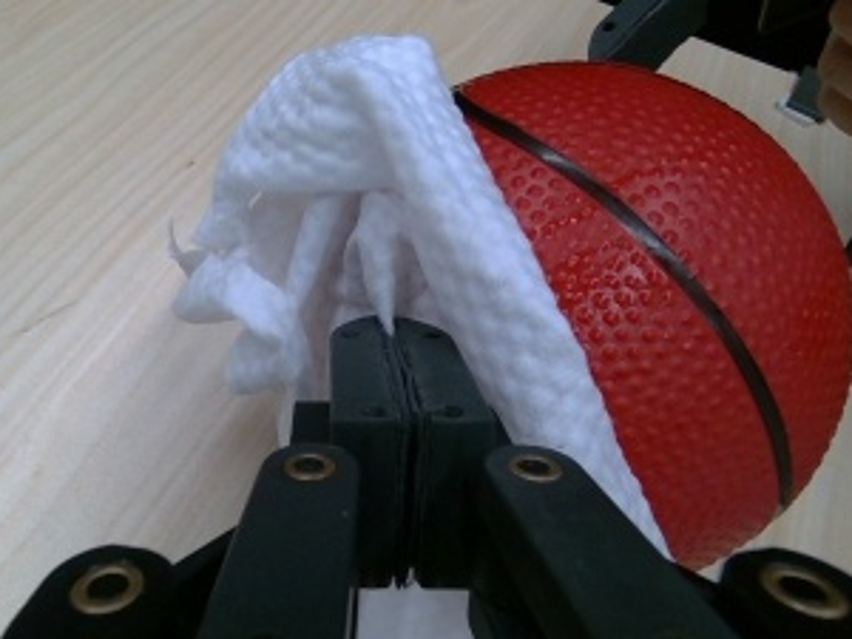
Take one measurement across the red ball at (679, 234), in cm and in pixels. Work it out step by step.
Real size ≈ 9.2 cm
Opposite edges: (599, 65), (799, 488)
Size in pixels = √((799 − 599)² + (488 − 65)²) = 468 px
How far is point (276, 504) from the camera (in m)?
0.066
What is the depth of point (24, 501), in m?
0.182
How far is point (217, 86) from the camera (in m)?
0.290
